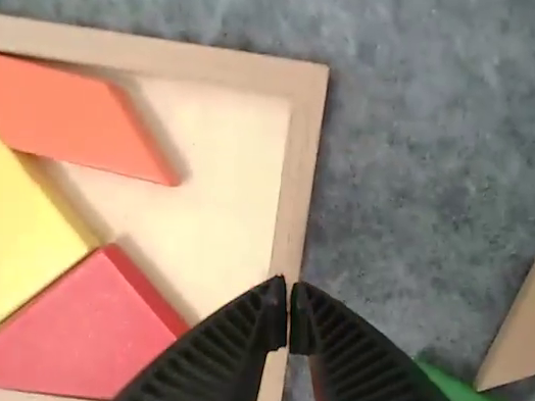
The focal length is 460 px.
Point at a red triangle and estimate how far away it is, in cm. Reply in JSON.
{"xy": [84, 335], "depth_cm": 14.4}
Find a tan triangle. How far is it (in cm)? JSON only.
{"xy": [533, 331], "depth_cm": 14.6}
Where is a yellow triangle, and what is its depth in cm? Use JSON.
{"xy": [22, 239], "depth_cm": 14.0}
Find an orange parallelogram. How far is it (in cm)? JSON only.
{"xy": [74, 116], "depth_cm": 13.5}
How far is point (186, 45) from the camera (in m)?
0.134
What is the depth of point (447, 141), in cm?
14.6
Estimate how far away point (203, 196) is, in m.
0.146
